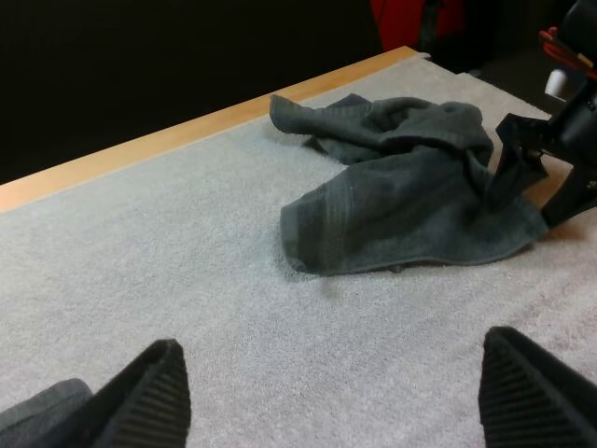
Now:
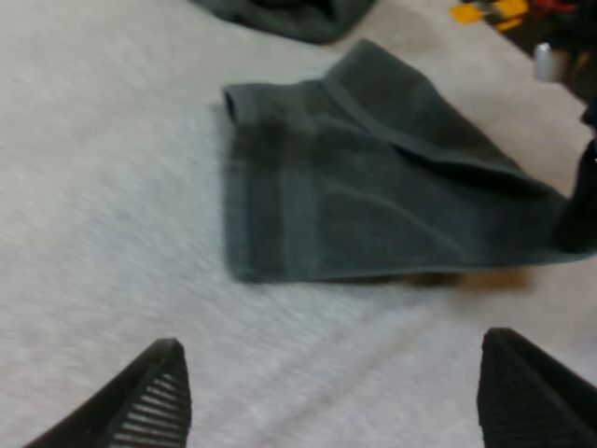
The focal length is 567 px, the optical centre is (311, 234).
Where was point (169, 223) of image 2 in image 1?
[307, 321]
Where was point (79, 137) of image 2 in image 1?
[242, 263]
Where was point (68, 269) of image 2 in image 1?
[231, 358]
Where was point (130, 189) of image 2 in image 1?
[277, 297]
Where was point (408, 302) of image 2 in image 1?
hidden
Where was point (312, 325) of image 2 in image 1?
[430, 400]
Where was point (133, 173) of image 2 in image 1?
[280, 285]
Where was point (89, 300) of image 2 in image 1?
[245, 381]
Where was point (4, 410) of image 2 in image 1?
out of view
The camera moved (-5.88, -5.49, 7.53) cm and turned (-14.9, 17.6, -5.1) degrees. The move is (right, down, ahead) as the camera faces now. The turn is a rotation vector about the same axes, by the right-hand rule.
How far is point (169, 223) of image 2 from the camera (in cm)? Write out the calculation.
Match in image 1: (307, 321)
Lens distortion: small
With the camera's turn undone = (307, 321) rotated by (14.9, -17.6, 5.1) degrees = (125, 163)
Parallax in y = 163 - 223 = -60 px
Pixels from centre = 163 - 234 = -71 px
Depth = (focal length * move down - pixels from centre * move ahead) / parallax = (567 * (-5.49) - (-71) * 7.53) / (-60) = (-3112.83 - (-534.63)) / (-60) = -2578.2 / (-60) = 43.0 cm
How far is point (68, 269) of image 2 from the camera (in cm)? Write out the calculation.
Match in image 1: (231, 358)
Lens distortion: small
With the camera's turn undone = (231, 358) rotated by (14.9, -17.6, 5.1) degrees = (37, 196)
Parallax in y = 196 - 269 = -73 px
Pixels from centre = 196 - 234 = -38 px
Depth = (focal length * move down - pixels from centre * move ahead) / parallax = (567 * (-5.49) - (-38) * 7.53) / (-73) = (-3112.83 - (-286.14)) / (-73) = -2826.69 / (-73) = 38.7 cm
